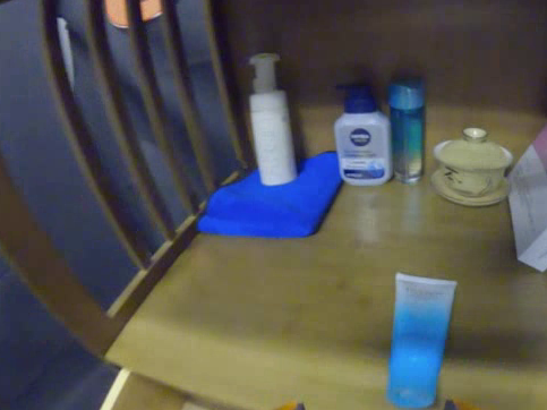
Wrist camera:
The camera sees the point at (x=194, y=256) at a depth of 38.2 centimeters.
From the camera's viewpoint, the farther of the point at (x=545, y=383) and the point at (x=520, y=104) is the point at (x=520, y=104).
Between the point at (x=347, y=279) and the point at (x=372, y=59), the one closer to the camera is the point at (x=347, y=279).
